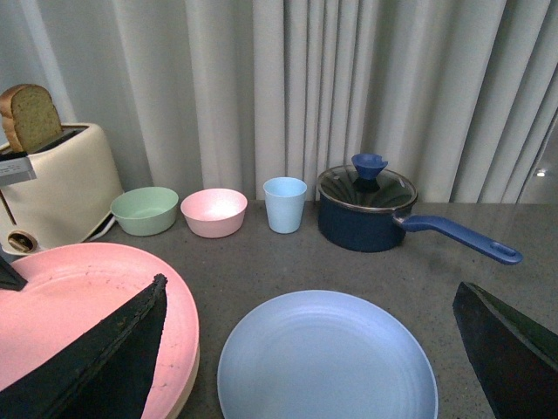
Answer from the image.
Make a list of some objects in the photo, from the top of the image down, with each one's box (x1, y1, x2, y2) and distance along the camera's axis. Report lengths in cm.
gray curtain: [0, 0, 558, 203]; 60.8 cm
bread slice: [0, 84, 62, 153]; 53.6 cm
cream toaster: [0, 124, 123, 256]; 53.1 cm
dark blue saucepan: [317, 154, 522, 264]; 53.1 cm
light blue cup: [263, 177, 307, 234]; 59.9 cm
green bowl: [111, 187, 179, 237]; 65.8 cm
pink bowl: [180, 189, 248, 238]; 65.5 cm
pink round container: [0, 243, 200, 419]; 38.6 cm
light blue plate: [217, 291, 438, 419]; 39.4 cm

